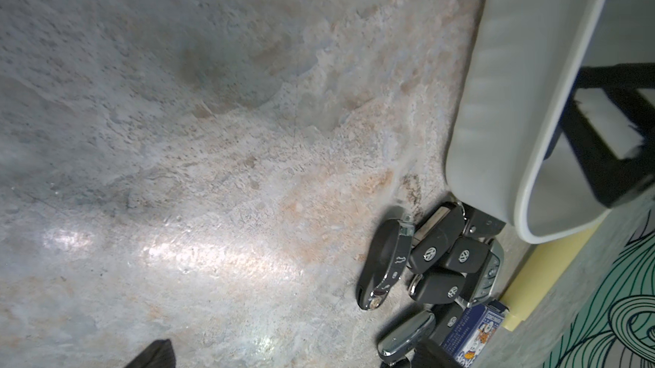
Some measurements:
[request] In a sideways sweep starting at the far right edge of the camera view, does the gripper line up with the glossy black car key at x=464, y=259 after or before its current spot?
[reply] Before
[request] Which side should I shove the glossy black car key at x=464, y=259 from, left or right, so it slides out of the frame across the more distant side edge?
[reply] Right
